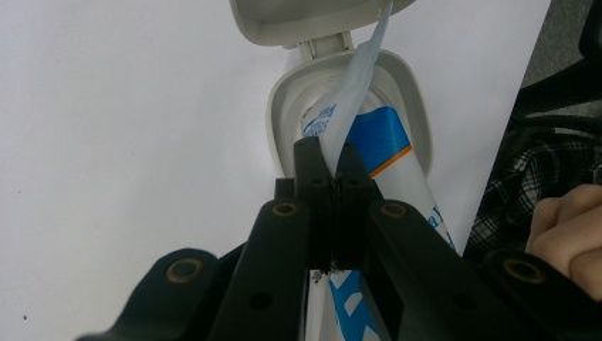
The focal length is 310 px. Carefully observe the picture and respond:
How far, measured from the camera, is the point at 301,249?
0.065m

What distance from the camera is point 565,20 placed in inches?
35.96

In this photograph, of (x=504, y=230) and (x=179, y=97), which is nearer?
(x=179, y=97)

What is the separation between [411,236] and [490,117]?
239mm

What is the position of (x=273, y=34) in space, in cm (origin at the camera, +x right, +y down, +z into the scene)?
(-1.2, -5.7, 12.8)

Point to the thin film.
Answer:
[354, 91]

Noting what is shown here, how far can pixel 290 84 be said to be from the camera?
0.474 ft

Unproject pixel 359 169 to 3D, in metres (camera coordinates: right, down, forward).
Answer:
(0.018, 0.000, 0.096)

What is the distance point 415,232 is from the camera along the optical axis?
69mm

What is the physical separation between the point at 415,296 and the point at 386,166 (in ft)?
0.247

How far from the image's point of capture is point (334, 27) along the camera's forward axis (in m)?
0.132

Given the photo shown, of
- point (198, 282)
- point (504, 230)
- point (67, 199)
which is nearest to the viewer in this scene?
point (198, 282)

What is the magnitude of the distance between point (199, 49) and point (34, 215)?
0.574 feet

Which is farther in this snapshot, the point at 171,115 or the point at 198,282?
the point at 171,115

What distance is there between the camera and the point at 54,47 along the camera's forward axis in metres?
0.221

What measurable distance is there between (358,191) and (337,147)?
2.4cm

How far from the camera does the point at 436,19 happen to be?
24.6 centimetres

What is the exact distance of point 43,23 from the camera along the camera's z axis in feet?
0.717
